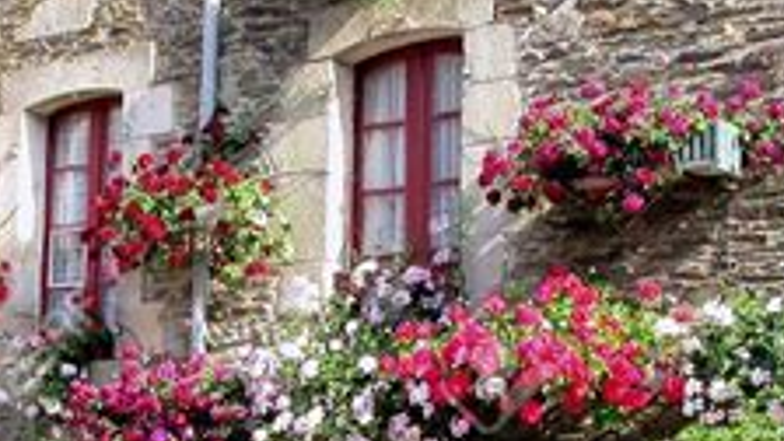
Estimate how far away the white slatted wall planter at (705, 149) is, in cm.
780.5
